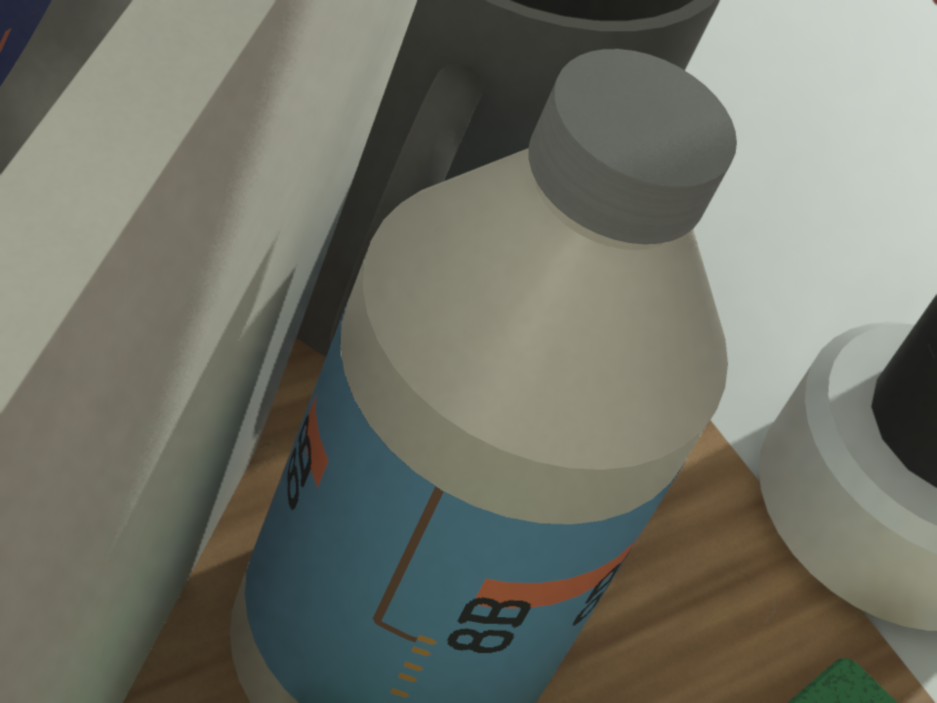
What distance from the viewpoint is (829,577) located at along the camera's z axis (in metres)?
0.47

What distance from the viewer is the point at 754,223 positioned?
55.2 cm

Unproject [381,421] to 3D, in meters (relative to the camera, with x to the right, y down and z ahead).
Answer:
(-0.015, 0.012, 0.339)

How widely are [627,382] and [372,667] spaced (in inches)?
3.35

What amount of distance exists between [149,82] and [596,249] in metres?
0.13

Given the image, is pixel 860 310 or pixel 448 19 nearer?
pixel 448 19

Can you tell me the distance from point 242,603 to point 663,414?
0.380 ft

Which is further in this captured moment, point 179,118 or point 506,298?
point 506,298

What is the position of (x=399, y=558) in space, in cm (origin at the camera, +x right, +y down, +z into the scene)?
(-1.2, 3.6, 35.4)

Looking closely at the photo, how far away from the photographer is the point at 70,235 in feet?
0.59

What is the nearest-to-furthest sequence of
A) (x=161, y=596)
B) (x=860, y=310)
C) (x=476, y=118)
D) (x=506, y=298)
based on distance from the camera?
(x=506, y=298)
(x=161, y=596)
(x=476, y=118)
(x=860, y=310)

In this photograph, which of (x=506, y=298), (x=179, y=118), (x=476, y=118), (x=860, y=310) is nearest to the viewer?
(x=179, y=118)

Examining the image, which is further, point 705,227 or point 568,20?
point 705,227

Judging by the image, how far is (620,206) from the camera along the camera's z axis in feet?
1.01

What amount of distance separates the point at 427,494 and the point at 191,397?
0.06 metres

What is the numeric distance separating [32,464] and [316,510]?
0.586 ft

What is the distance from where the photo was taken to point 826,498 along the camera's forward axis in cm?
45.9

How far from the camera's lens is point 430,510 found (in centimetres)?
34.2

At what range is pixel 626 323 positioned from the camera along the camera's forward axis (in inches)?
12.73

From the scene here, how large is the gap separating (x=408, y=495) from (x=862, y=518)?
0.15 meters

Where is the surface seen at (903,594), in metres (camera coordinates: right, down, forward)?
(0.098, 0.055, 0.460)

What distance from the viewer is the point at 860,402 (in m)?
0.47

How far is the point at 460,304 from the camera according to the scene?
1.070 ft
